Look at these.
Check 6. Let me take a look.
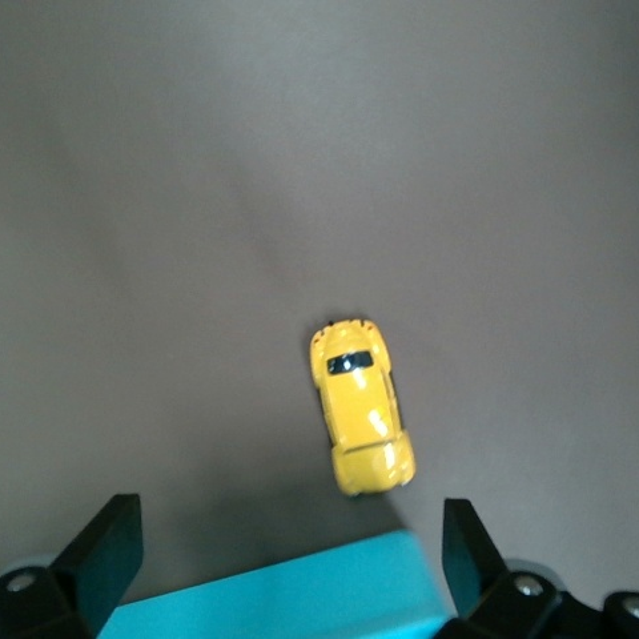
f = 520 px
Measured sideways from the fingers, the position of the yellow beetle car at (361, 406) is 3 cm right.
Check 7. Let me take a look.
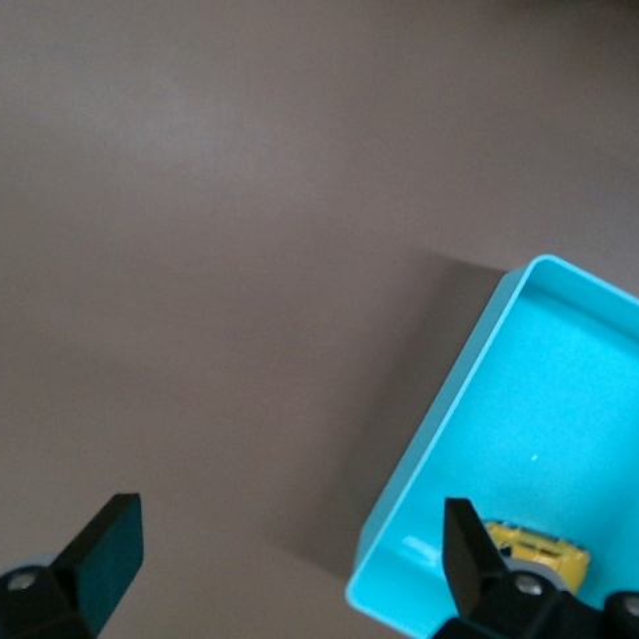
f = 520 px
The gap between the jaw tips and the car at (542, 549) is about 40 cm.
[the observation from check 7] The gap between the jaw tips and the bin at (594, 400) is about 41 cm.
